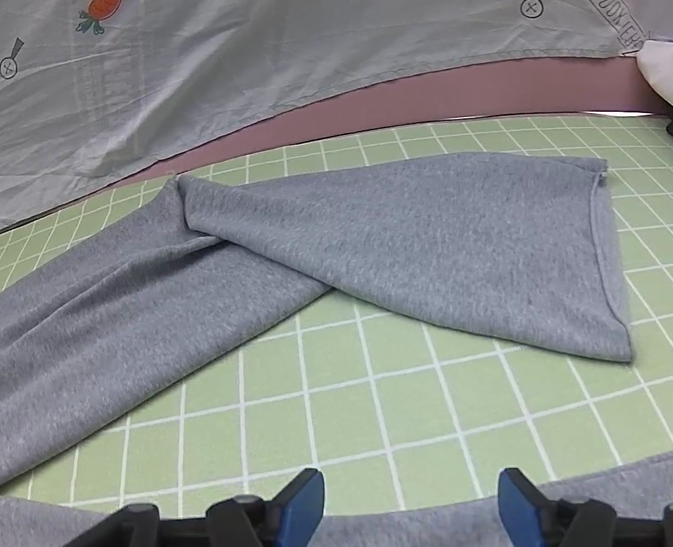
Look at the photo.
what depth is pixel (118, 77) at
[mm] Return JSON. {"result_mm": 438}
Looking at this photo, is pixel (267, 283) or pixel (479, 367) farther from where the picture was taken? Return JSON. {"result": "pixel (267, 283)"}
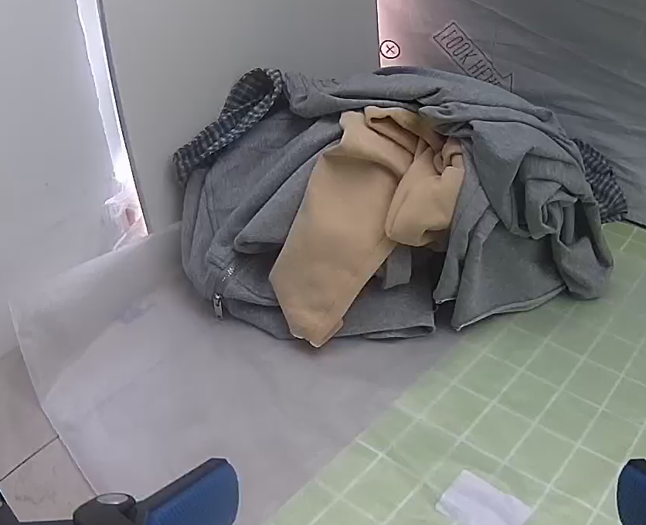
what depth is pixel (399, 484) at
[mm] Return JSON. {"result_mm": 374}
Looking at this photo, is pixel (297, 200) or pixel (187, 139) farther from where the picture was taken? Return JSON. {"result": "pixel (187, 139)"}
